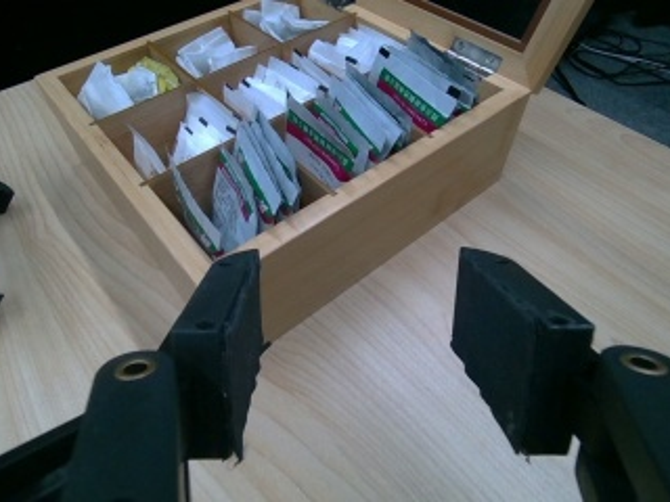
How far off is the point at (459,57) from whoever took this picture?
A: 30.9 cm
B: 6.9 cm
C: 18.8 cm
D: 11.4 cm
A

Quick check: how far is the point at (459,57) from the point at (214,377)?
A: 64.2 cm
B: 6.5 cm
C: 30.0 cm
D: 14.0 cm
C

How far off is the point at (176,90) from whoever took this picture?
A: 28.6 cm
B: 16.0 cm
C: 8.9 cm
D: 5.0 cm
A

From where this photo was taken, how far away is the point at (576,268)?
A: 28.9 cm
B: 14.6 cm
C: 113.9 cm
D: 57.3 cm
A

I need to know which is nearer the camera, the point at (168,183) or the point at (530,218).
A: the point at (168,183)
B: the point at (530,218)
A

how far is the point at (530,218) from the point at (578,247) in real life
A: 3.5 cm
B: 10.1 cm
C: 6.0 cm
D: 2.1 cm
A

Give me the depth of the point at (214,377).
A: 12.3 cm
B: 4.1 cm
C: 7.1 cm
C

